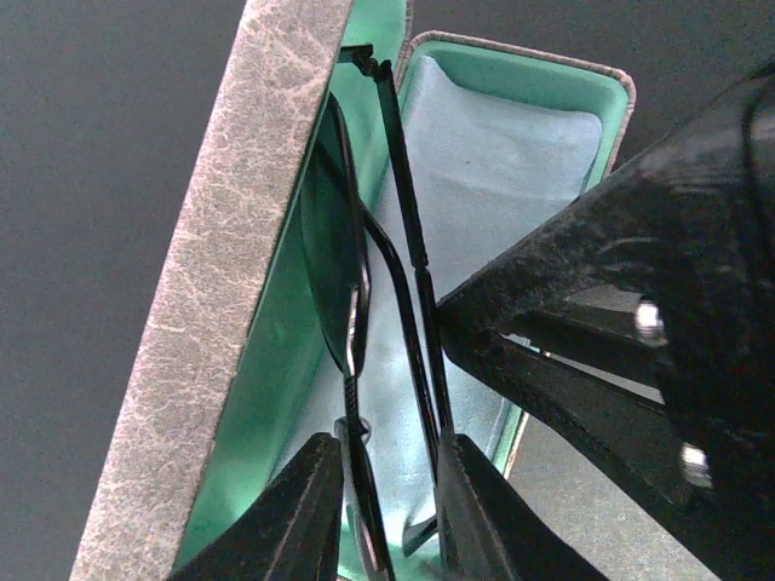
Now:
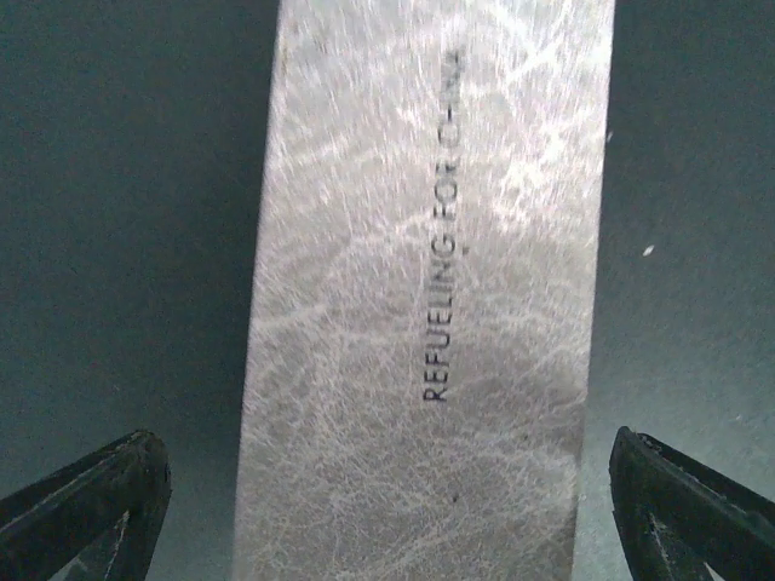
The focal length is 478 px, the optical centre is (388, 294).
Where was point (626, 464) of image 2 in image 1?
on the gripper
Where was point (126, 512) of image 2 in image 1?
on the gripper
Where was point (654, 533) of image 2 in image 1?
on the gripper
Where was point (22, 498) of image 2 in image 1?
on the gripper
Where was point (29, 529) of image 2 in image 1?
on the gripper
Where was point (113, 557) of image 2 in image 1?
on the gripper
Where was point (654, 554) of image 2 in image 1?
on the gripper
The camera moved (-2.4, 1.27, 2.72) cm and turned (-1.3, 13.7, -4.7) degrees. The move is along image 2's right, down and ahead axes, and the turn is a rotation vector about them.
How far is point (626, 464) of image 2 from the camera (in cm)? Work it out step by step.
Same point in image 1: it moves with the camera, so can't triangulate
Estimated depth ≈ 8.8 cm
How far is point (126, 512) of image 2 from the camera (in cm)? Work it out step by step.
Same point in image 1: it moves with the camera, so can't triangulate
Estimated depth ≈ 8.1 cm
